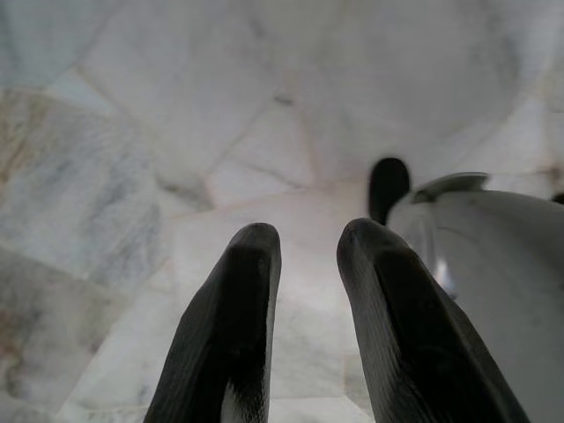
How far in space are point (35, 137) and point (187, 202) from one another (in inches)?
13.48

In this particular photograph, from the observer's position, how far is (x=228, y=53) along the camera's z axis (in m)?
0.629

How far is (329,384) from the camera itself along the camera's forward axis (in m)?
0.695

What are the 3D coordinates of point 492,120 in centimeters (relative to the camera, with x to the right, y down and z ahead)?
(35.0, -15.4, 60.1)

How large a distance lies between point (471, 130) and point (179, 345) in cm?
65.8

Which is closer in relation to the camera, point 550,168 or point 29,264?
point 550,168

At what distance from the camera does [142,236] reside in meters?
0.708

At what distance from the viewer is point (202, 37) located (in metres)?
0.632

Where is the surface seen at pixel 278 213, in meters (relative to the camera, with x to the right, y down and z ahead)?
(-0.010, 0.003, 0.663)

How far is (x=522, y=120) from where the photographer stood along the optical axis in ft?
1.958

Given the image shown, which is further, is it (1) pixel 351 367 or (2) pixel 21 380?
(2) pixel 21 380

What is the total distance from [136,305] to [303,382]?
37.3cm

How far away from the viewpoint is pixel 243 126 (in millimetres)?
646

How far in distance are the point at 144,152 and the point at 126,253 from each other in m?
0.207

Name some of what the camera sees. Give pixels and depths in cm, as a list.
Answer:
- marble floor (177, 106): 65.7 cm

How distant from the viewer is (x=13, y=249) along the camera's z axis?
78.5 centimetres

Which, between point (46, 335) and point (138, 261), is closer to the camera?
point (138, 261)

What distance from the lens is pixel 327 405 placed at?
70.1 centimetres
